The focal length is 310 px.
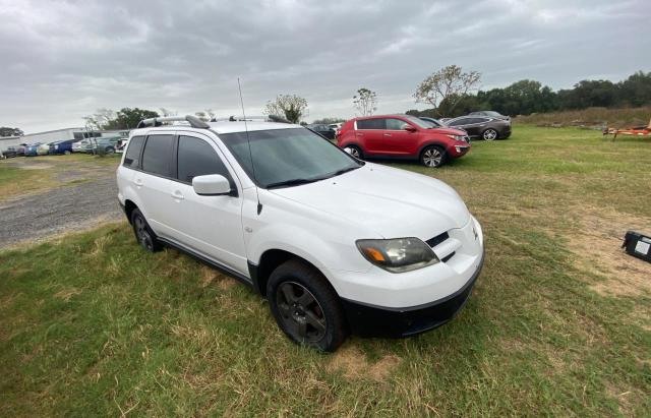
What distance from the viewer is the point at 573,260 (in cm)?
328

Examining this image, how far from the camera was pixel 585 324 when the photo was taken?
2.37 m

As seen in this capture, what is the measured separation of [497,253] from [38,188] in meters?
14.1

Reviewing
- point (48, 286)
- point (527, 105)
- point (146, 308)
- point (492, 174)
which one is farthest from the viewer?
point (527, 105)

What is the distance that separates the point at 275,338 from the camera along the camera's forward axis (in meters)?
2.44

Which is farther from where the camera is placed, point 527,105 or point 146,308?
point 527,105

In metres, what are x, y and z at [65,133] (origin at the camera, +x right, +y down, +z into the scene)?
(-40.47, -11.72, 47.62)

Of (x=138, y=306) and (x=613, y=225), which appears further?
(x=613, y=225)

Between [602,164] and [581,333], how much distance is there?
8159 millimetres

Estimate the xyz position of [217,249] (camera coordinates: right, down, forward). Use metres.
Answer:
(-0.98, 0.37, 2.78)

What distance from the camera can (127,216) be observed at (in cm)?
436

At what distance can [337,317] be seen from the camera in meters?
2.04

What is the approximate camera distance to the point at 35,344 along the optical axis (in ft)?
8.50

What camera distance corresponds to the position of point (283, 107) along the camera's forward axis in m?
36.3

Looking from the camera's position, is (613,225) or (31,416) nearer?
(31,416)

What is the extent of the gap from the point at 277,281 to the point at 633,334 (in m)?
2.65

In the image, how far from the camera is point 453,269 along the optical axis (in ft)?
6.48

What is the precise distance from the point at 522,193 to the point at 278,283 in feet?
18.1

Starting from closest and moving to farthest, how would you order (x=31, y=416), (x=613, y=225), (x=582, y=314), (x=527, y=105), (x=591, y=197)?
(x=31, y=416)
(x=582, y=314)
(x=613, y=225)
(x=591, y=197)
(x=527, y=105)

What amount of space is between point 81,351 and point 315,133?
9.78 ft

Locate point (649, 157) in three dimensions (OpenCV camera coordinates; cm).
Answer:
(929, -149, 877)

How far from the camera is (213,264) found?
9.59 ft

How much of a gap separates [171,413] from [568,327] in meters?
2.88
